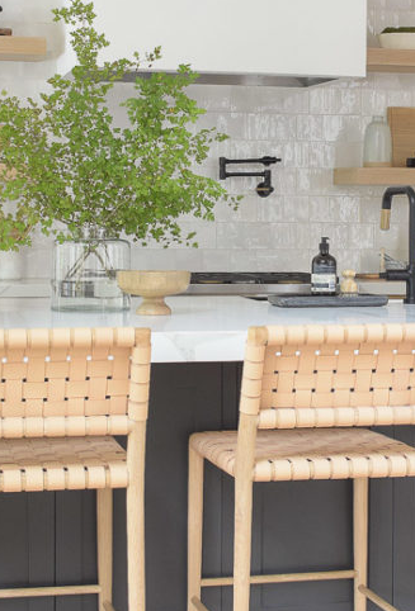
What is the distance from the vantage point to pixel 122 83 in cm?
469

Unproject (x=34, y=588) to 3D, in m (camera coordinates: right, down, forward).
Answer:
(-0.40, 0.65, 2.77)

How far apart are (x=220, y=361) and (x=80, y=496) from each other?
0.46 metres

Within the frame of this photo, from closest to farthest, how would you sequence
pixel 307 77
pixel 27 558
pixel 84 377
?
pixel 84 377, pixel 27 558, pixel 307 77

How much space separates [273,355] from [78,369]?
15.4 inches

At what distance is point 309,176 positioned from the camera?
5126 millimetres

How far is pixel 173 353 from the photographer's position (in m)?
2.59

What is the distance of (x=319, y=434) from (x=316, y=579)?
0.44m

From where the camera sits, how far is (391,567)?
118 inches

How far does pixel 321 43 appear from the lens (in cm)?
442

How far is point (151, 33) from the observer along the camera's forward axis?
168 inches

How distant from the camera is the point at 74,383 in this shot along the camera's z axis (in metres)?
2.30

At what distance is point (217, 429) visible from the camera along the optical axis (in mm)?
2879

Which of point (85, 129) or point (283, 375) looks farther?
point (85, 129)

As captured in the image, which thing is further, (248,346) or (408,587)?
(408,587)

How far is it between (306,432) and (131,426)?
0.54 metres

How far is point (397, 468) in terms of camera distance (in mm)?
2458

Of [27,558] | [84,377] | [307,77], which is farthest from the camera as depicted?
[307,77]

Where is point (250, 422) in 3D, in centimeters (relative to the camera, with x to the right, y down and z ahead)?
(9, 23, 236)

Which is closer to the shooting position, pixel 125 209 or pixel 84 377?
pixel 84 377

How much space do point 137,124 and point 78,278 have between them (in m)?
0.43

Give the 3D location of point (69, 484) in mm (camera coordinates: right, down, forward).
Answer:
(-268, 346, 2315)

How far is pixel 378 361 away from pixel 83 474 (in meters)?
0.64
